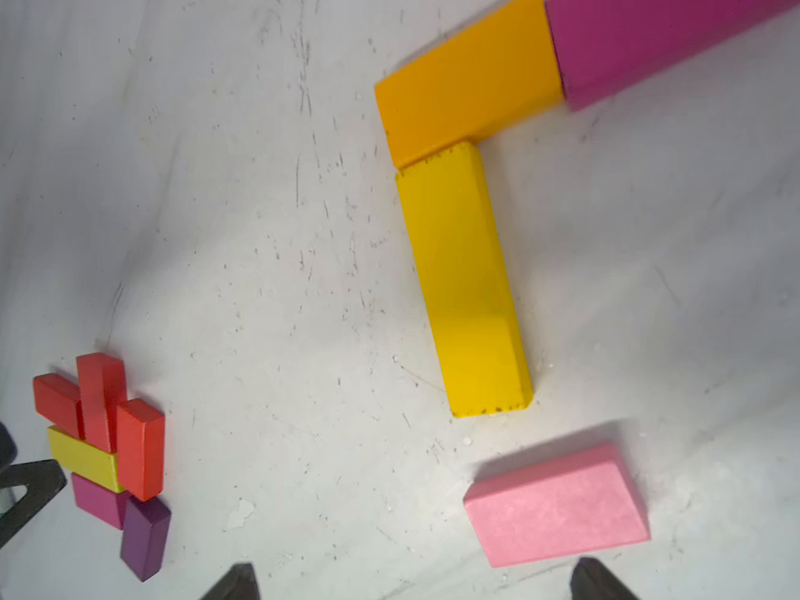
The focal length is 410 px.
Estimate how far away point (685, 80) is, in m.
0.121
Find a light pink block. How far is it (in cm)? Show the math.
Position in the image: (565, 507)
Opposite edges: (477, 534), (635, 489)
Span in pixels = √((635 − 477)² + (534 − 489)²) = 164 px
Actual span ≈ 6.1 cm
Distance from the camera = focal length × actual span / span in pixels = 410 × 6.1 / 164 = 15.2 cm
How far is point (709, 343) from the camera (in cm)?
13.1
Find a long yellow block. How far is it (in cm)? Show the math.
Position in the image: (444, 196)
Opposite edges: (422, 291), (505, 272)
Span in pixels = √((505 − 422)² + (291 − 272)²) = 85 px
Actual span ≈ 3.1 cm
Distance from the camera = focal length × actual span / span in pixels = 410 × 3.1 / 85 = 15.0 cm
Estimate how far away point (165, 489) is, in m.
0.286
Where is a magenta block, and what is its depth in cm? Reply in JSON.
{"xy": [617, 38], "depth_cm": 11.4}
